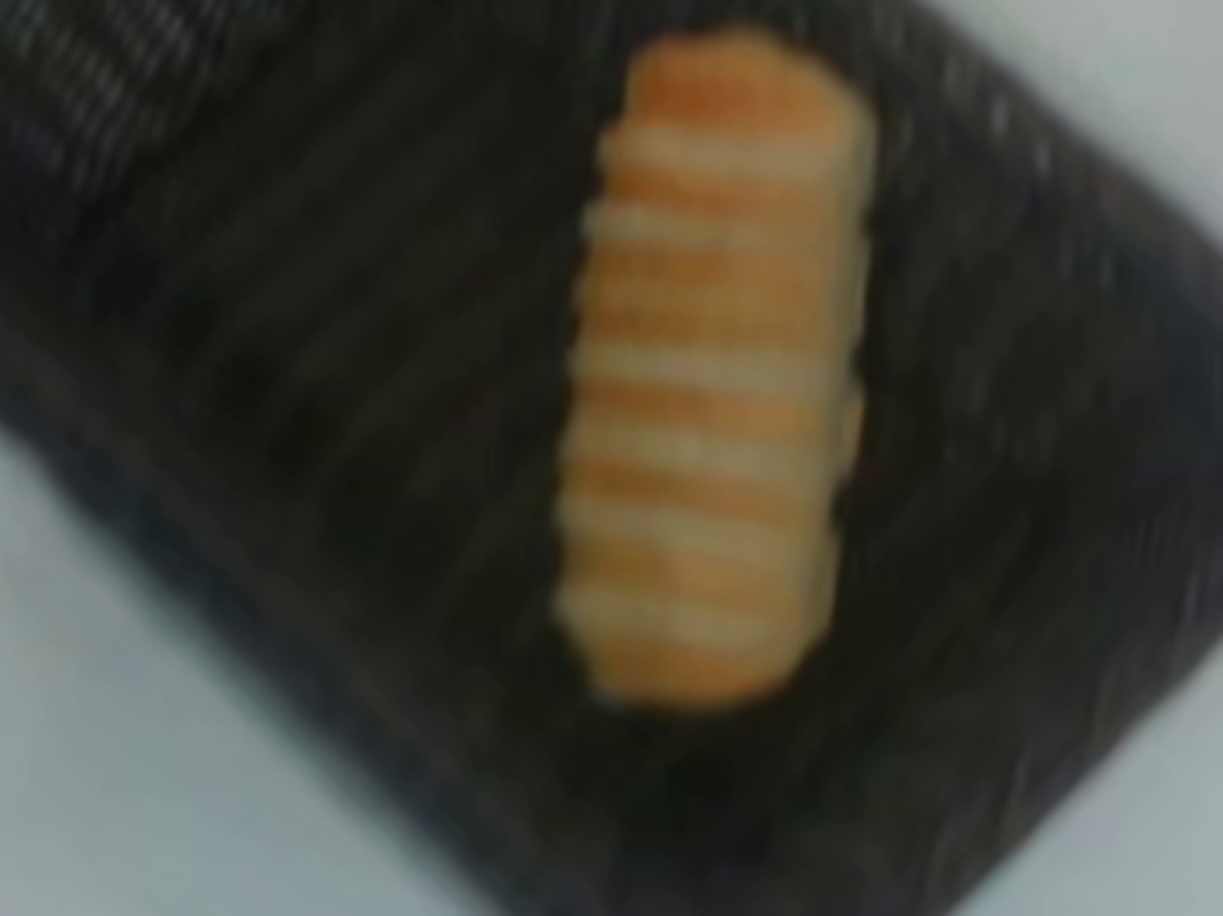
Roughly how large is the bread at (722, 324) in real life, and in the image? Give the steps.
Physical span ≈ 14.6 cm
Endpoints: (687, 710), (749, 32)
Span in the image = √((749 − 687)² + (710 − 32)²) = 681 px
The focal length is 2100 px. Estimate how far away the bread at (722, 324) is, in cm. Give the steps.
Depth = focal length × physical span ÷ span in the image = 2100 × 14.6 ÷ 681 = 45.0 cm
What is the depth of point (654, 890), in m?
0.407
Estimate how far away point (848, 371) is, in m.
0.451
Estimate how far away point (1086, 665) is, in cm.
40.3
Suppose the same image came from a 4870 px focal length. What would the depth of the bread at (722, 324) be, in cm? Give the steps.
Depth = focal length × physical span ÷ span in the image = 4870 × 14.6 ÷ 681 = 104.4 cm
